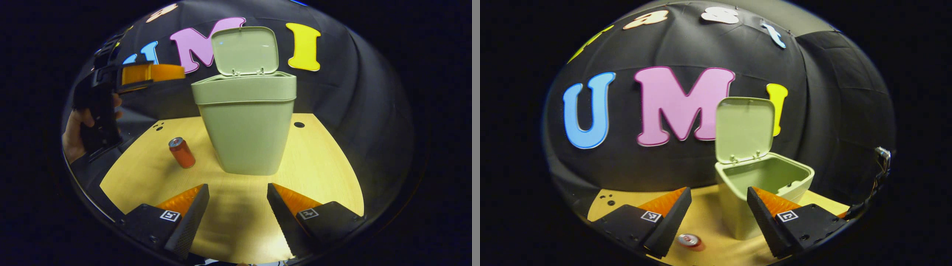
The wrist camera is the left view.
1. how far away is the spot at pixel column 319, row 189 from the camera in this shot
24.0 cm
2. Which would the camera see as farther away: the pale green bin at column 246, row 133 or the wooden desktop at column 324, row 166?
the wooden desktop
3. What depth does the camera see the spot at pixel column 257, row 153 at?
26.7 cm
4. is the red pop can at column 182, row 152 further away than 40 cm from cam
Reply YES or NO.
NO
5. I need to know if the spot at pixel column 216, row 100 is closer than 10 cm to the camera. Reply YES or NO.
NO
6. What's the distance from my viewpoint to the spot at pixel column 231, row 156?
29.5 cm
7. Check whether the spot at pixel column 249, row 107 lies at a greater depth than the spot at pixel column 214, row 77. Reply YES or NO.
NO
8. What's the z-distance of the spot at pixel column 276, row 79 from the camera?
15.6 cm
